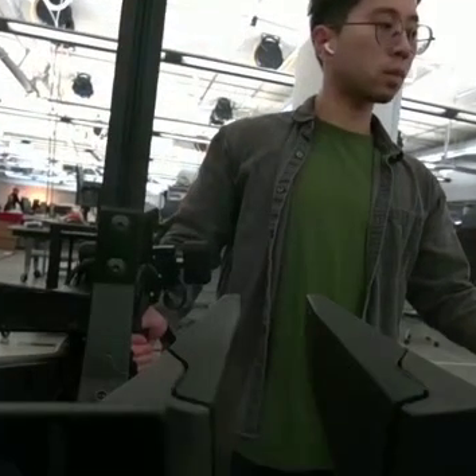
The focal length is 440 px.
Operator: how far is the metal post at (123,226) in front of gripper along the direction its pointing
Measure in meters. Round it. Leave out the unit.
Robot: 0.10
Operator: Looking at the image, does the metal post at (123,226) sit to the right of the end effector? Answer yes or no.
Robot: No.
